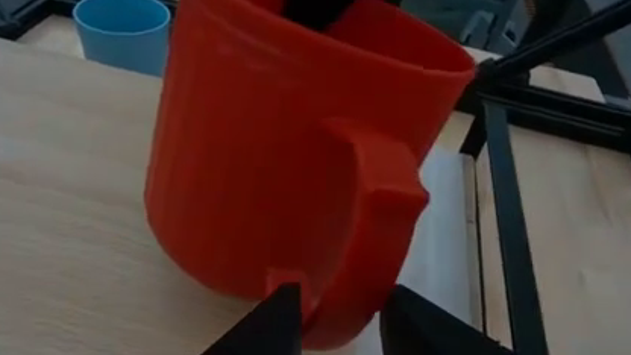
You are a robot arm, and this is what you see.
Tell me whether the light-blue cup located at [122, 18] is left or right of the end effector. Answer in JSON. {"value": "left"}
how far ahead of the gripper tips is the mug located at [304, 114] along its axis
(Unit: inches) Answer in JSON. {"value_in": 0.8}
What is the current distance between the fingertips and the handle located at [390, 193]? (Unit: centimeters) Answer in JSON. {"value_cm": 3.0}
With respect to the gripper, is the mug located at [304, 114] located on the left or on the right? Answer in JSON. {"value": "left"}
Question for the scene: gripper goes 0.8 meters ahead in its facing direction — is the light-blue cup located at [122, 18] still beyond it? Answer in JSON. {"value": false}
